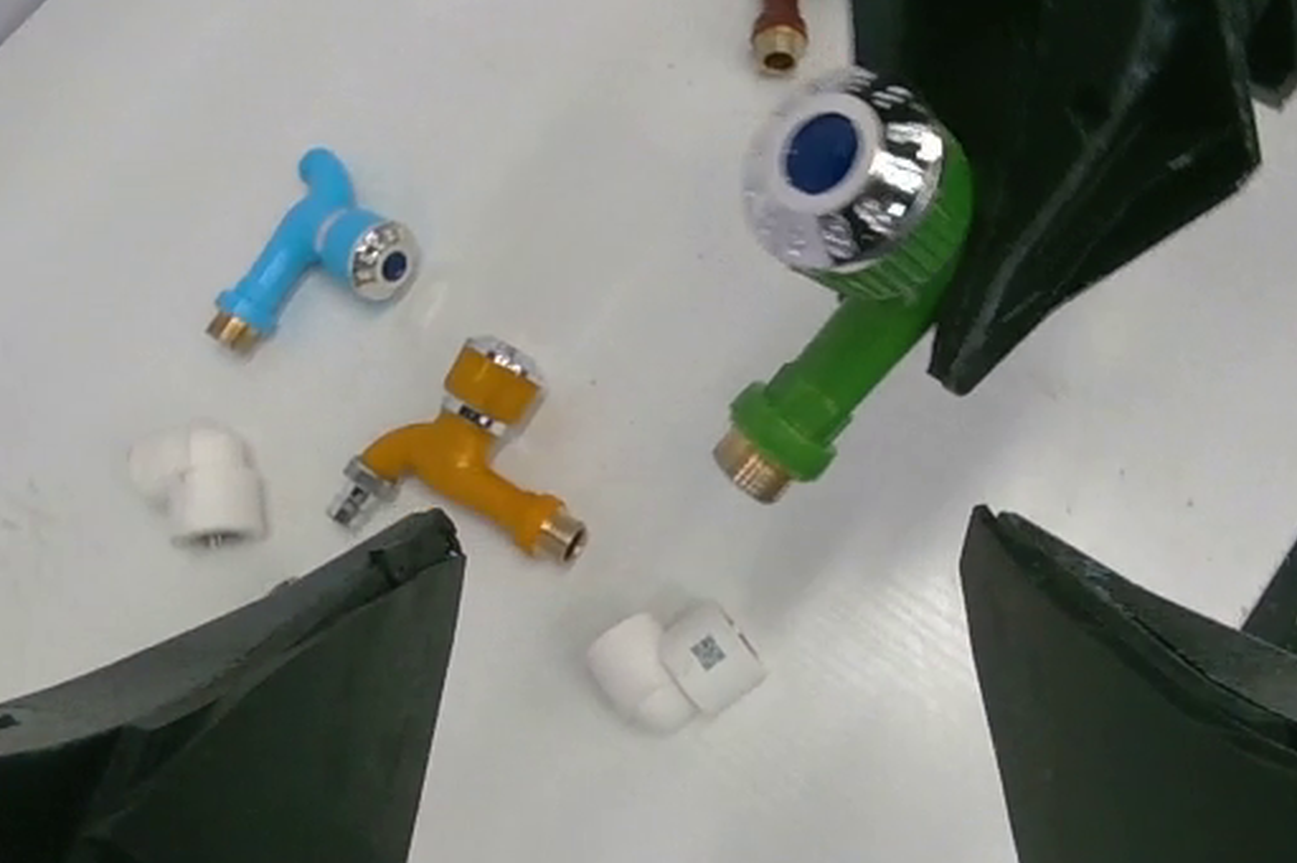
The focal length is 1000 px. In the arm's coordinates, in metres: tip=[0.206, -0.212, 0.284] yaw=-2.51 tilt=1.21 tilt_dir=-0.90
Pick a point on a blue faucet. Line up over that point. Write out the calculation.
Blue faucet: pixel (366, 250)
Spot straight below the gripper: (795, 674)
Error right in the picture ≈ -0.187 m
Error up in the picture ≈ 0.185 m
Picture right, in the arm's axes = (cos(yaw), sin(yaw)) = (cos(-2.51), sin(-2.51)) = (-0.807, -0.590)
Picture up, in the arm's axes = (-sin(yaw), cos(yaw)) = (0.590, -0.807)
Move = error right × picture right + error up × picture up = -0.187 × (-0.807, -0.590) + 0.185 × (0.590, -0.807) = (0.260, -0.039) m
New position = tip + move = (0.206, -0.212) + (0.260, -0.039) = (0.466, -0.251) m
Length of the move = √(0.260² + (-0.039)²) = 0.263 m
Lined up before the move (within 0.02 m)? 0.263 ≥ 0.02, so no
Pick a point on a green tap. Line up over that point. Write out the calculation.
Green tap: pixel (856, 176)
Spot straight below the gripper: (795, 674)
Error right in the picture ≈ 0.024 m
Error up in the picture ≈ 0.062 m
Picture right, in the arm's axes = (cos(yaw), sin(yaw)) = (cos(-2.51), sin(-2.51)) = (-0.807, -0.590)
Picture up, in the arm's axes = (-sin(yaw), cos(yaw)) = (0.590, -0.807)
Move = error right × picture right + error up × picture up = 0.024 × (-0.807, -0.590) + 0.062 × (0.590, -0.807) = (0.017, -0.064) m
New position = tip + move = (0.206, -0.212) + (0.017, -0.064) = (0.223, -0.276) m
Length of the move = √(0.017² + (-0.064)²) = 0.066 m
Lined up before the move (within 0.02 m)? 0.066 ≥ 0.02, so no
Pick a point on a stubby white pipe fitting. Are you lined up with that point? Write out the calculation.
Stubby white pipe fitting: pixel (196, 473)
Spot straight below the gripper: (795, 674)
Error right in the picture ≈ -0.254 m
Error up in the picture ≈ 0.083 m
Picture right, in the arm's axes = (cos(yaw), sin(yaw)) = (cos(-2.51), sin(-2.51)) = (-0.807, -0.590)
Picture up, in the arm's axes = (-sin(yaw), cos(yaw)) = (0.590, -0.807)
Move = error right × picture right + error up × picture up = -0.254 × (-0.807, -0.590) + 0.083 × (0.590, -0.807) = (0.254, 0.083) m
New position = tip + move = (0.206, -0.212) + (0.254, 0.083) = (0.460, -0.129) m
Length of the move = √(0.254² + 0.083²) = 0.267 m
Lined up (within 0.02 m)? 0.267 ≥ 0.02, so no
